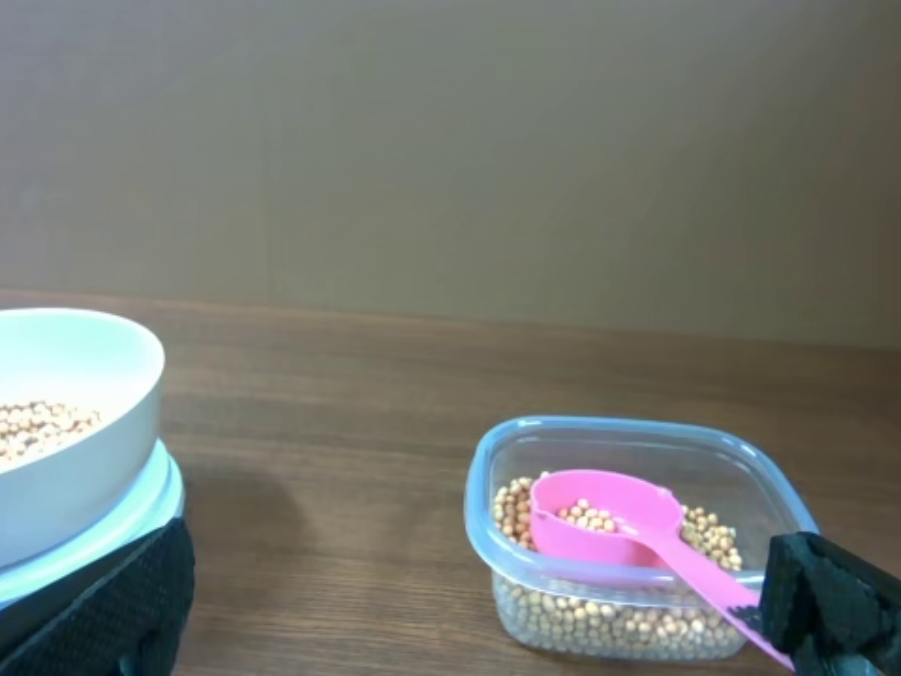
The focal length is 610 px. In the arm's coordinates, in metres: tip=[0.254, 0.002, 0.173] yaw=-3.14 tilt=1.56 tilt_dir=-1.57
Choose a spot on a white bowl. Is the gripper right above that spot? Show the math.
White bowl: pixel (79, 357)
Spot straight below the gripper: below the image
Error right in the image ≈ -0.237 m
Error up in the image ≈ 0.242 m
Image right, in the arm's axes = (cos(yaw), sin(yaw)) = (cos(-3.14), sin(-3.14)) = (-1.000, -0.002)
Image up, in the arm's axes = (-sin(yaw), cos(yaw)) = (0.002, -1.000)
Move = error right × image right + error up × image up = -0.237 × (-1.000, -0.002) + 0.242 × (0.002, -1.000) = (0.237, -0.242) m
New position = tip + move = (0.254, 0.002) + (0.237, -0.242) = (0.491, -0.240) m
Length of the move = √(0.237² + (-0.242)²) = 0.339 m
Lined up (within 0.02 m)? 0.339 ≥ 0.02, so no
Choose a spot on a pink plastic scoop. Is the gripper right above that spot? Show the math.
Pink plastic scoop: pixel (642, 506)
Spot straight below the gripper: below the image
Error right in the image ≈ 0.088 m
Error up in the image ≈ 0.180 m
Image right, in the arm's axes = (cos(yaw), sin(yaw)) = (cos(-3.14), sin(-3.14)) = (-1.000, -0.002)
Image up, in the arm's axes = (-sin(yaw), cos(yaw)) = (0.002, -1.000)
Move = error right × image right + error up × image up = 0.088 × (-1.000, -0.002) + 0.180 × (0.002, -1.000) = (-0.088, -0.180) m
New position = tip + move = (0.254, 0.002) + (-0.088, -0.180) = (0.166, -0.178) m
Length of the move = √((-0.088)² + (-0.180)²) = 0.200 m
Lined up (within 0.02 m)? 0.200 ≥ 0.02, so no
